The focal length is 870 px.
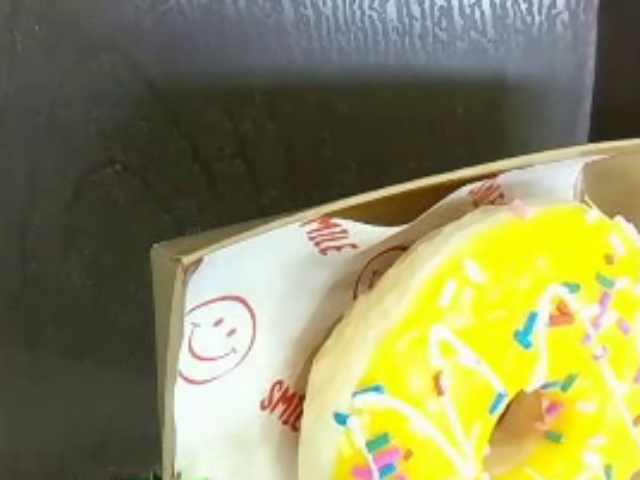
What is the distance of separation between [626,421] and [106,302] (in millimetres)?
144

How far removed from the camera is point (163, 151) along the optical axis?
227mm

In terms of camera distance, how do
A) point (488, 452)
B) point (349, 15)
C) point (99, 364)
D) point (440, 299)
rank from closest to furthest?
point (440, 299), point (488, 452), point (349, 15), point (99, 364)

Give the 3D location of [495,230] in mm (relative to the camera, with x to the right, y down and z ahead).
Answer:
(32, -2, 153)

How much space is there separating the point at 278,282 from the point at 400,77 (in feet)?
0.325

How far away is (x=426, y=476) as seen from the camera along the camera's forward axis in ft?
0.507

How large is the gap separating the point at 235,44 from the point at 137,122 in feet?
0.110

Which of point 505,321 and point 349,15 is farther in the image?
point 349,15

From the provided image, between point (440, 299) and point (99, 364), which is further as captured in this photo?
point (99, 364)

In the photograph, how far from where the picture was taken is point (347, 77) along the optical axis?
0.227m

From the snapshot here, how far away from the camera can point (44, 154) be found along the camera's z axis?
224 millimetres

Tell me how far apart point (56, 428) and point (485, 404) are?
0.149m

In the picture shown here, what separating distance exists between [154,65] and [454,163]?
0.086 m

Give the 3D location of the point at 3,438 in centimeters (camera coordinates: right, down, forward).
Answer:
(-9.8, 6.2, 25.2)

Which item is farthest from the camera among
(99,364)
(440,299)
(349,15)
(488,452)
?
(99,364)

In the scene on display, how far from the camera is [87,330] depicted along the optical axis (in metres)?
0.242

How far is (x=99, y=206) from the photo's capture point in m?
0.230

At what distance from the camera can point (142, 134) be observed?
0.225 metres

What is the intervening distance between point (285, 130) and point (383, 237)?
0.269ft

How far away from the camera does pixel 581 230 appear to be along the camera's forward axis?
16.3cm

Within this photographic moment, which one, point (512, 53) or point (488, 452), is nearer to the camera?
point (488, 452)

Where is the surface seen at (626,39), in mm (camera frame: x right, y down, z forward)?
(86, -55, 226)

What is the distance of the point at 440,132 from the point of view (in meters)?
0.235
